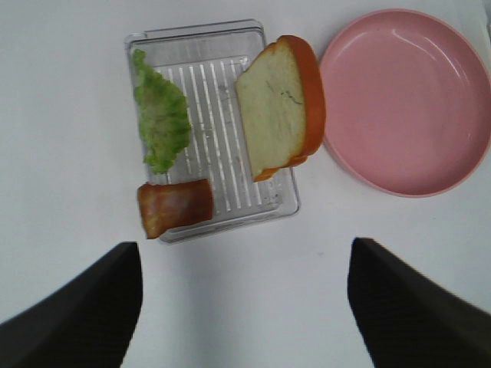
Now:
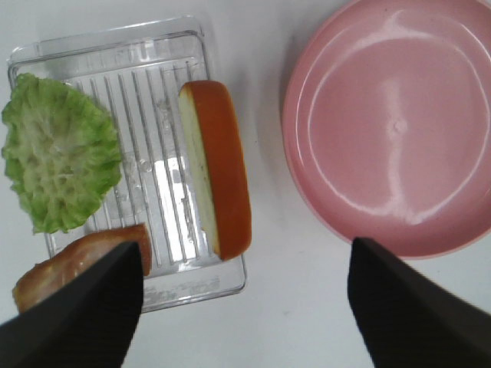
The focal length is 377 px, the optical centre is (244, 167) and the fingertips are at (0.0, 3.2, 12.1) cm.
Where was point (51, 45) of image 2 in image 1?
[153, 34]
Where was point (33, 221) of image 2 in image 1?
[143, 153]
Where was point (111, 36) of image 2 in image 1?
[194, 32]
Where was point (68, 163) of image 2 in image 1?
[155, 125]
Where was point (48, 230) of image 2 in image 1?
[151, 164]
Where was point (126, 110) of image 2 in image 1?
[197, 92]
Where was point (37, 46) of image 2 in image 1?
[145, 34]
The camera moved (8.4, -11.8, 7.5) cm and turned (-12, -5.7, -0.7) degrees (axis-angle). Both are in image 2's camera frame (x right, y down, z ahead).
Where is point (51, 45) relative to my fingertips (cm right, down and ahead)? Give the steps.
Same point in image 1: (153, 34)
Lens distortion: small
With the camera's turn undone = (153, 34) rotated by (12, 5.7, 0.7) degrees = (187, -61)
Parallax in x = 187 - 51 = 136 px
Pixels from centre = 187 - 244 = -57 px
Depth = (focal length × move right - pixels from centre × move ahead) / parallax = (377 × 8.4 - (-57) × 7.5) / 136 = (3166.8 - (-427.5)) / 136 = 3594.3 / 136 = 26.4 cm
Right of the camera ≈ -13.3 cm
Down from the camera ≈ -8.4 cm
From the fingertips = (right, down, depth) - fingertips = (-13.3, -8.4, 26.4) - (0.0, 3.2, 12.1) = (-13.3, -11.6, 14.3) cm
Between the fingers? no
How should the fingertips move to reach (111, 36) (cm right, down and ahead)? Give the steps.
Same point in image 1: (194, 32)
Lens distortion: small
With the camera's turn undone = (194, 32) rotated by (12, 5.7, 0.7) degrees = (231, -65)
Parallax in x = 231 - 111 = 120 px
Pixels from centre = 231 - 244 = -13 px
Depth = (focal length × move right - pixels from centre × move ahead) / parallax = (377 × 8.4 - (-13) × 7.5) / 120 = (3166.8 - (-97.5)) / 120 = 3264.3 / 120 = 27.2 cm
Right of the camera ≈ -9.4 cm
Down from the camera ≈ -9.3 cm
From the fingertips = (right, down, depth) - fingertips = (-9.4, -9.3, 27.2) - (0.0, 3.2, 12.1) = (-9.4, -12.5, 15.1) cm
Between the fingers? no
